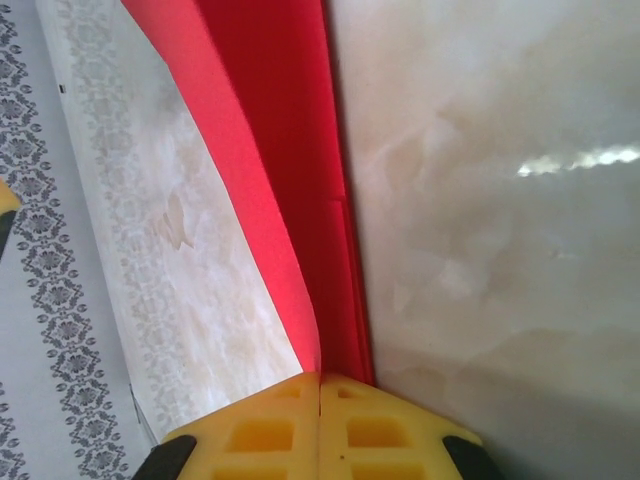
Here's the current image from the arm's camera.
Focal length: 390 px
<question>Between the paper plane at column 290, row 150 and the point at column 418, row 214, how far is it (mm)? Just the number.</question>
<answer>28</answer>
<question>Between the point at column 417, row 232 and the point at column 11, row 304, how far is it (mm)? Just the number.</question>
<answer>710</answer>
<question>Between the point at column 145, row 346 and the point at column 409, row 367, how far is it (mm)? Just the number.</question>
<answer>368</answer>
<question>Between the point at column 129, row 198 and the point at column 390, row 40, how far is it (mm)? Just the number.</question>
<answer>264</answer>
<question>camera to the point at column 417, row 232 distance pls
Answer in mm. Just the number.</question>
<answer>65</answer>
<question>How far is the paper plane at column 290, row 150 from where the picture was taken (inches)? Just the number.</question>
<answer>3.0</answer>
